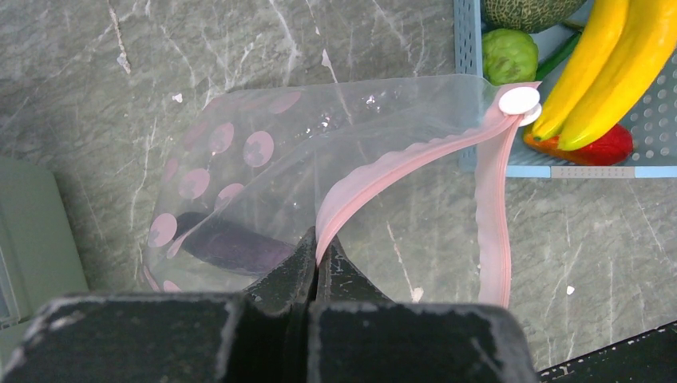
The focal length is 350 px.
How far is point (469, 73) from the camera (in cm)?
35.4
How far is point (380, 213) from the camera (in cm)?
39.4
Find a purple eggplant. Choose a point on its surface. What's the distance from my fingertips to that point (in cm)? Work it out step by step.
Where the fingertips would meet: at (323, 234), depth: about 14.9 cm
Purple eggplant: at (222, 243), depth: about 37.2 cm
Forward = object depth - fingertip depth = 37.2 - 14.9 = 22.3 cm
Right of the fingertips: about -11.8 cm
Down from the fingertips: about 3.7 cm
Distance = sqrt(forward^2 + right^2 + down^2) = sqrt(22.3^2 + (-11.8)^2 + 3.7^2) = 25.5 cm
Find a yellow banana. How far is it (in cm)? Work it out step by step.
Pixel: (600, 36)
Edge pixels: (568, 62), (597, 76)
Size in pixels = sqrt((597 - 568)^2 + (76 - 62)^2) = 32 px
True size: about 2.8 cm
Distance = focal length * true size / size in pixels = 350 * 2.8 / 32 = 30.6 cm
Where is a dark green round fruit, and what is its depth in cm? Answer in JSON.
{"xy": [529, 16], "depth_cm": 32.7}
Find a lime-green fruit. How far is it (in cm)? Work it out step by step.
Pixel: (508, 45)
Edge pixels: (482, 57), (537, 57)
Size in pixels = 537 - 482 = 55 px
True size: about 5.2 cm
Distance = focal length * true size / size in pixels = 350 * 5.2 / 55 = 33.1 cm
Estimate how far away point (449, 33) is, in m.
0.41
